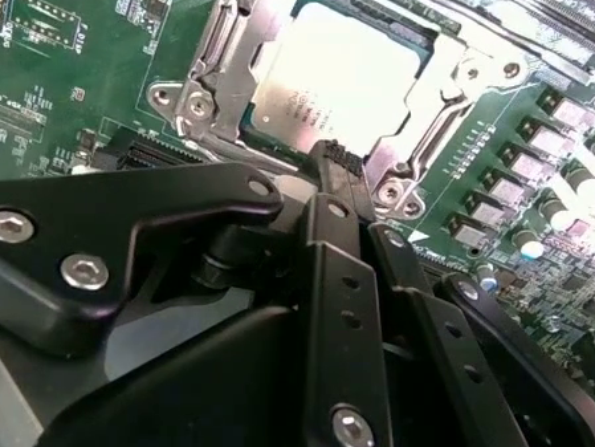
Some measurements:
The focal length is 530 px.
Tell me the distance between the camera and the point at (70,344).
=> around 71 millimeters
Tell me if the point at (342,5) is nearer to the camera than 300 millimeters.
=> yep
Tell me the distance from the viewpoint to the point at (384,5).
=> around 147 millimeters
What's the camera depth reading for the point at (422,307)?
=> around 100 millimeters
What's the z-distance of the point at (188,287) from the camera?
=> around 114 millimeters
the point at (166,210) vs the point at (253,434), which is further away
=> the point at (166,210)
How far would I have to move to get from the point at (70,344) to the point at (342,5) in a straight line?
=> around 117 millimeters
